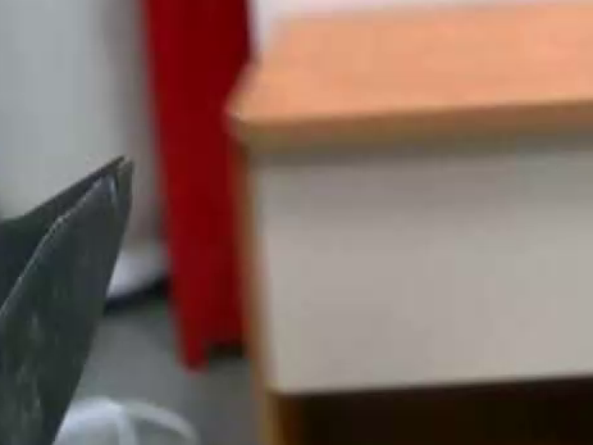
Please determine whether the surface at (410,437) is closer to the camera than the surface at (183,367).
yes
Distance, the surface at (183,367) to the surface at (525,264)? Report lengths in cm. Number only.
72.2
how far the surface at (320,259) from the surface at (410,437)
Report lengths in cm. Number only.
36.6
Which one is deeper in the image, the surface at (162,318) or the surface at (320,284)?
surface at (162,318)
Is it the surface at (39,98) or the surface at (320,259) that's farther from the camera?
surface at (39,98)
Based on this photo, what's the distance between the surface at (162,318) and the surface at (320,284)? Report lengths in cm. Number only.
76.8
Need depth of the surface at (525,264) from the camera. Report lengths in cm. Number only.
43.1
